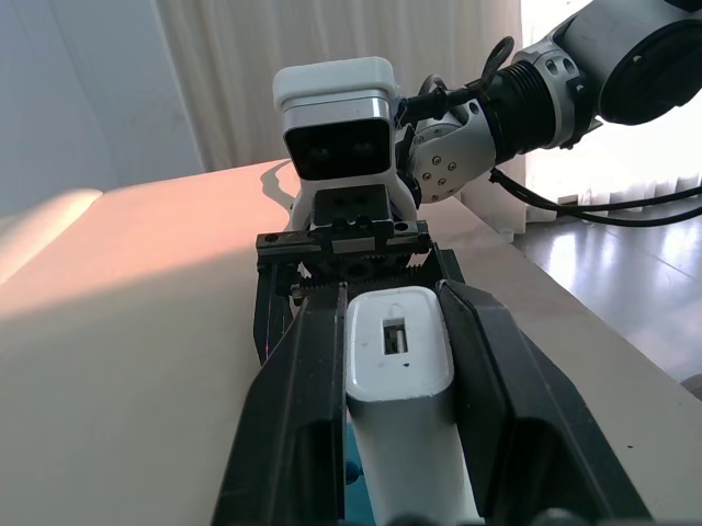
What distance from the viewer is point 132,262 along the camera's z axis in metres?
0.396

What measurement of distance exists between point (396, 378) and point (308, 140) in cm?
11.9

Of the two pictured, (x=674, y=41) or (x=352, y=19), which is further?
(x=352, y=19)

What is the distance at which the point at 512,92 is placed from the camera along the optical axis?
25.8 cm

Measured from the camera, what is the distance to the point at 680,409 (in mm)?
180

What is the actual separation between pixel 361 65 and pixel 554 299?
0.180 m

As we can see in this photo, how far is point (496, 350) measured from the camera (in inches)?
2.72

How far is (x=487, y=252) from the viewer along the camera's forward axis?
32.0cm

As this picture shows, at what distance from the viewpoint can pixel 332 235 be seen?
19.7 cm

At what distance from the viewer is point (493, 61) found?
0.941 ft

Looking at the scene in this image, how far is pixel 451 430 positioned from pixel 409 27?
5.015 ft

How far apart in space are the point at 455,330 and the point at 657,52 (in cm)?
23.7

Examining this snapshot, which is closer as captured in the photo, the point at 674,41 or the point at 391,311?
the point at 391,311

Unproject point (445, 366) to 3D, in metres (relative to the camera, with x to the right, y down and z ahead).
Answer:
(0.018, 0.019, 0.080)

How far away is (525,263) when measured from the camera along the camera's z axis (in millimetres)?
298

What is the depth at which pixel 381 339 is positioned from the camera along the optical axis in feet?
0.288

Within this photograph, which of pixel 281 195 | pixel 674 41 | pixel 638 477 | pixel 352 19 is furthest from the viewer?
pixel 352 19

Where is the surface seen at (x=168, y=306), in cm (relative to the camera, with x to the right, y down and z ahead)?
(-13.3, 3.1, 31.7)

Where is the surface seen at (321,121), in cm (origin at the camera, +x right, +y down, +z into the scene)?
(-1.1, -5.5, 16.5)

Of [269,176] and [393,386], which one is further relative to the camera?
[269,176]

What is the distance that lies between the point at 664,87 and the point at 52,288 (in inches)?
18.48

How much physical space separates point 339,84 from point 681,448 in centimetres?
19.4

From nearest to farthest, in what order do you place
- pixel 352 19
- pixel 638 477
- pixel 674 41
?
pixel 638 477 < pixel 674 41 < pixel 352 19
